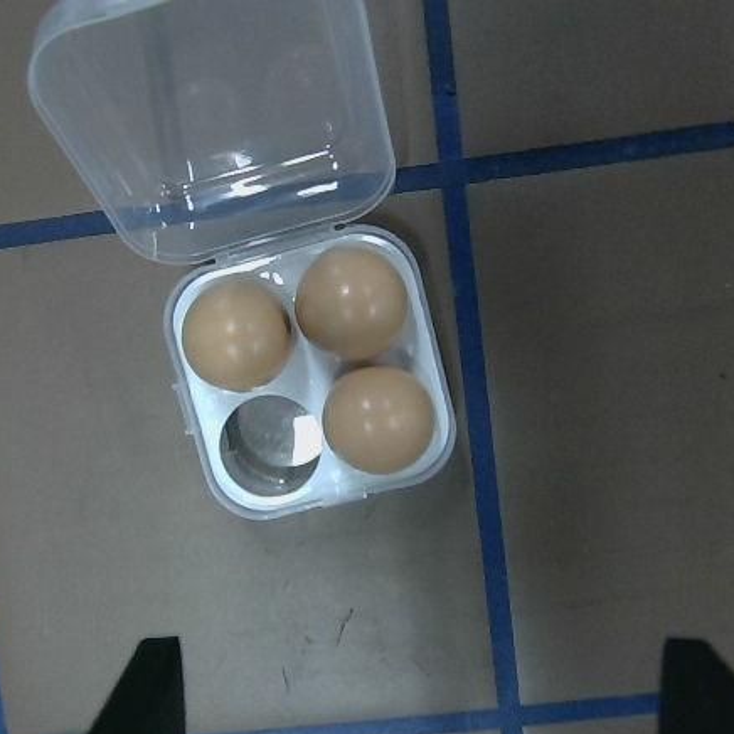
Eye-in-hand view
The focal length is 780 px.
the brown egg at pixel x=377, y=411 width - 4.1 centimetres
the brown egg at pixel x=377, y=411 camera distance - 27.5 centimetres
